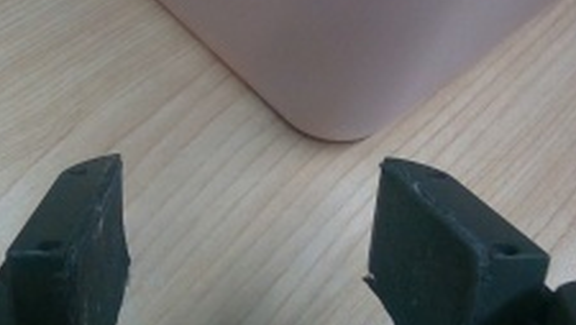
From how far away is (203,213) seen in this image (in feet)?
0.499

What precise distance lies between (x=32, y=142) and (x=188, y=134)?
4.6cm

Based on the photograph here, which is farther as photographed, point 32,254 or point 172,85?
point 172,85

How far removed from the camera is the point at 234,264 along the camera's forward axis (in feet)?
0.477

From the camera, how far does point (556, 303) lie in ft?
0.254

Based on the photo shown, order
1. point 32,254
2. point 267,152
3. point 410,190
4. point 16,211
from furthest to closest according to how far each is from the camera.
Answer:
point 267,152 → point 16,211 → point 410,190 → point 32,254

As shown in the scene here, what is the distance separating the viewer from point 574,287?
7.9cm

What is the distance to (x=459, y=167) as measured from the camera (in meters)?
0.174

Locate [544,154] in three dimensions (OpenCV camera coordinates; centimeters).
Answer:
(7.6, -0.2, 18.1)

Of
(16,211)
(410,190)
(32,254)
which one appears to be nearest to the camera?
(32,254)

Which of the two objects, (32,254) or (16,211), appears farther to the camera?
(16,211)

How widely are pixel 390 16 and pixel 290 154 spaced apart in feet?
0.179

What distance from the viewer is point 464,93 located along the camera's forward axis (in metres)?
0.190

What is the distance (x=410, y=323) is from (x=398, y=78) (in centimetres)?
6.9

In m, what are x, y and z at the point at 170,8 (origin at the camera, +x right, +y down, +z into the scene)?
(-0.040, -0.051, 0.185)

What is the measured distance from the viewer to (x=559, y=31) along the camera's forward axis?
0.212m

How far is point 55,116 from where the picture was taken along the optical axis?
0.161m

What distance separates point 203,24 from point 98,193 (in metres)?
0.099

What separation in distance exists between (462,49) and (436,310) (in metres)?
0.098

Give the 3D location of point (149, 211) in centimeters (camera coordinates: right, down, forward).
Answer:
(-3.8, 1.3, 15.0)

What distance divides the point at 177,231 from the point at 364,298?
52 mm

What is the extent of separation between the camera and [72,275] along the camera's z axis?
70 mm

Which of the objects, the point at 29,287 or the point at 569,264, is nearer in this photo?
the point at 29,287
